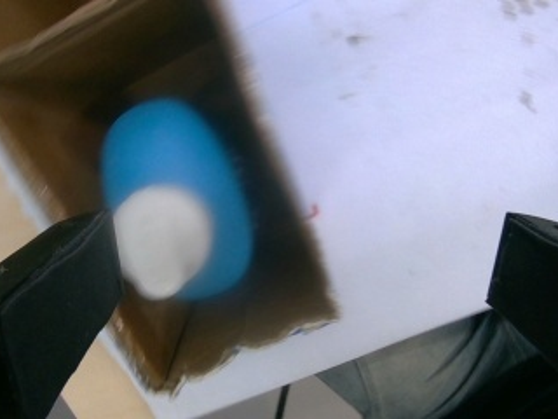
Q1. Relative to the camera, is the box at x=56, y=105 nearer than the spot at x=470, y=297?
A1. Yes

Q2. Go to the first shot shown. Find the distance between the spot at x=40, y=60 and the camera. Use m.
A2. 0.145

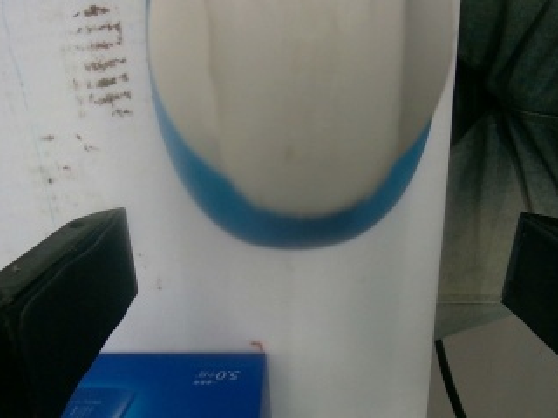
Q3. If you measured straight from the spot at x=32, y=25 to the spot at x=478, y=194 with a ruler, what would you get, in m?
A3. 0.434

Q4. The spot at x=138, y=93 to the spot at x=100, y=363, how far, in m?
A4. 0.217

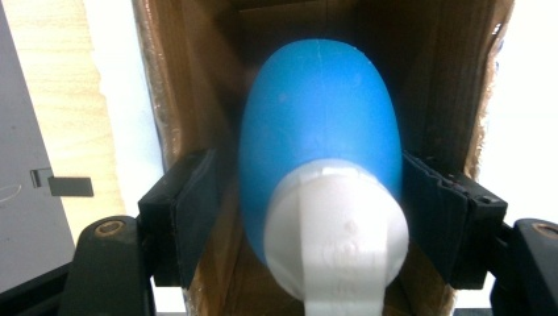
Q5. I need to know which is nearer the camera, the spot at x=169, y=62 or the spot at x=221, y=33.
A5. spot at x=169, y=62

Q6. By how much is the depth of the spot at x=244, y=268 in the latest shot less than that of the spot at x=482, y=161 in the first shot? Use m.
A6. 0.152

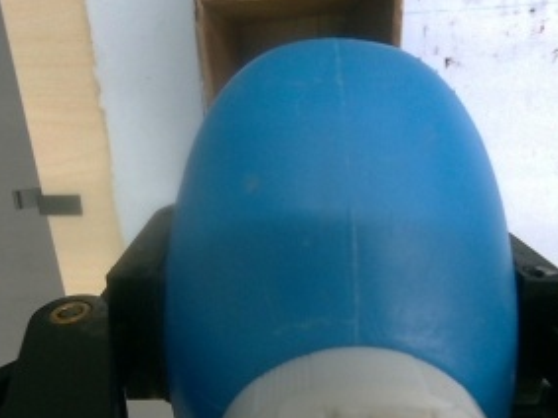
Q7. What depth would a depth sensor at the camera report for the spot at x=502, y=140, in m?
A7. 0.382

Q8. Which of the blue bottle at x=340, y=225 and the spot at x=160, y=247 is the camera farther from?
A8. spot at x=160, y=247

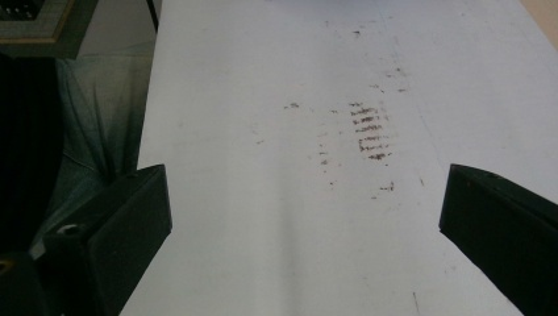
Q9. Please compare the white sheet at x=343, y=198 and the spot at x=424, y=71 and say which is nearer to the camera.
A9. white sheet at x=343, y=198

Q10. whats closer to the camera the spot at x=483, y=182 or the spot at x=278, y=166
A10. spot at x=483, y=182

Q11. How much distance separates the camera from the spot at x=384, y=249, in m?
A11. 0.247

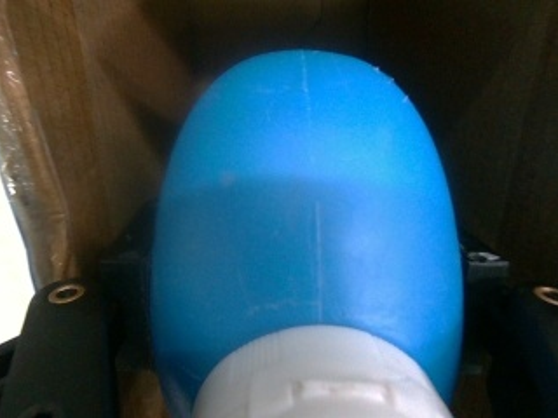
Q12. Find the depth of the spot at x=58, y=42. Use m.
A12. 0.063

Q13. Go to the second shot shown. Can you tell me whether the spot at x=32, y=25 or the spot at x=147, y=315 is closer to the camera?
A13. spot at x=32, y=25

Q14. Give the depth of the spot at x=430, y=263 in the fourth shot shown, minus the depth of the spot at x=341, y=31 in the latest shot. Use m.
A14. -0.132

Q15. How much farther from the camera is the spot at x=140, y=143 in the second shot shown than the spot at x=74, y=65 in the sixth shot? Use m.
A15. 0.203

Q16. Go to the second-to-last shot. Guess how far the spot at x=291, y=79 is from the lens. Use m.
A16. 0.331

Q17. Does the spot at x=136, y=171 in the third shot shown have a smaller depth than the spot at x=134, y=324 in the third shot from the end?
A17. No

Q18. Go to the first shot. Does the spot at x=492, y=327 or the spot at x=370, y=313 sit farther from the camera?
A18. spot at x=492, y=327

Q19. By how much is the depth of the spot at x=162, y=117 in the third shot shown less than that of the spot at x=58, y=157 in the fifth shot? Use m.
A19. 0.306

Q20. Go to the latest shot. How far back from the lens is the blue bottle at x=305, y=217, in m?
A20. 0.068

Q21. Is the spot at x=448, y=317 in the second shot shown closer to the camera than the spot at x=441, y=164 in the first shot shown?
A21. No

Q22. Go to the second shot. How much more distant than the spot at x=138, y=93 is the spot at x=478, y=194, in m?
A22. 0.154

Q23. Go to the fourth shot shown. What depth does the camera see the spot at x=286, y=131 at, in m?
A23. 0.075

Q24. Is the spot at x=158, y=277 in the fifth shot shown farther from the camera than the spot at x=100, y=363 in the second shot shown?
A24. No

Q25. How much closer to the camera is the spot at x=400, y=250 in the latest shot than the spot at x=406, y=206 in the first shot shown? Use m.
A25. 0.248

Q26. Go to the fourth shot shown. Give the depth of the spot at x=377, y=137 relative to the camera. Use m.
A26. 0.074

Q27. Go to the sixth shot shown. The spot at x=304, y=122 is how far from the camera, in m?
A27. 0.073

